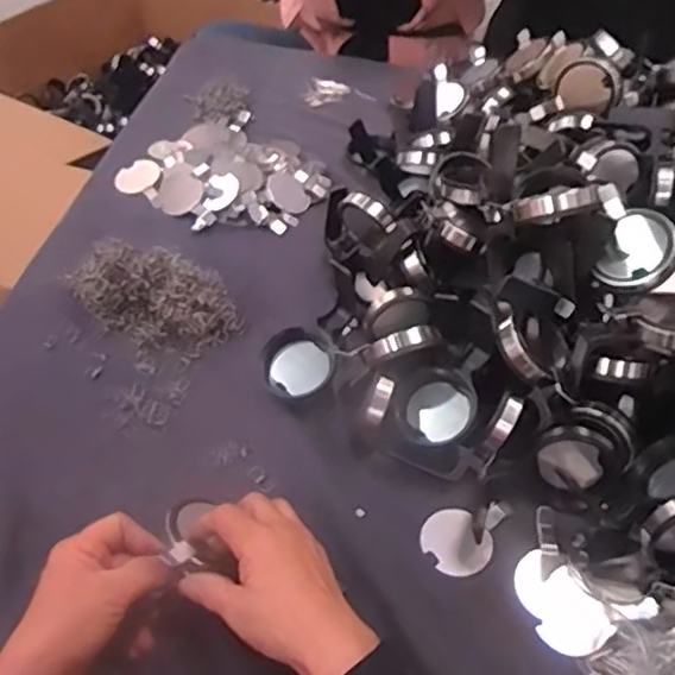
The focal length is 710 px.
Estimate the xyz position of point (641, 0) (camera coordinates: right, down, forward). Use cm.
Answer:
(48.4, -53.7, 113.2)

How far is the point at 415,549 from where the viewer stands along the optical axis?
560mm

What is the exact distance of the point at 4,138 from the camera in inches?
42.39

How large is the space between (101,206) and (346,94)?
1.416 ft

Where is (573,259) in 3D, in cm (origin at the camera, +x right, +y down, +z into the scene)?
(19.7, -6.5, 59.3)

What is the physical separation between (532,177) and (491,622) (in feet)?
1.332

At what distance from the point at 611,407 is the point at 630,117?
33.0cm

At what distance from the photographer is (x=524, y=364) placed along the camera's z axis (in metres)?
0.590

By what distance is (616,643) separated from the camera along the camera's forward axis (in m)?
0.513

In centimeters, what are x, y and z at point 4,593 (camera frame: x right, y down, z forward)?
(-24.0, 18.4, 51.0)

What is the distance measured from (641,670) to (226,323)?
44.7cm

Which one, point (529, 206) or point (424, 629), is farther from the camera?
point (529, 206)

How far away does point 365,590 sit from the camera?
1.756 feet

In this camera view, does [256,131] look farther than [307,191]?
Yes

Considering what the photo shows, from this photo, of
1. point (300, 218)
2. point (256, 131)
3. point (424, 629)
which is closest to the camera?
point (424, 629)

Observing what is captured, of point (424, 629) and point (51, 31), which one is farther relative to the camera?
point (51, 31)

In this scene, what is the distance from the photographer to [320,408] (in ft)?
2.019

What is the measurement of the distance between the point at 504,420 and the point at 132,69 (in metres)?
1.377

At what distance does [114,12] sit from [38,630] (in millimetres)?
1450

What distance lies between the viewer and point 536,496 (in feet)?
1.903

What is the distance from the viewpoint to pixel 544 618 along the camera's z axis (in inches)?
20.79

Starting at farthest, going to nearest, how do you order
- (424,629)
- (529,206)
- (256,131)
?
(256,131)
(529,206)
(424,629)

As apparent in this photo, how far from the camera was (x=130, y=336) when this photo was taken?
0.681m
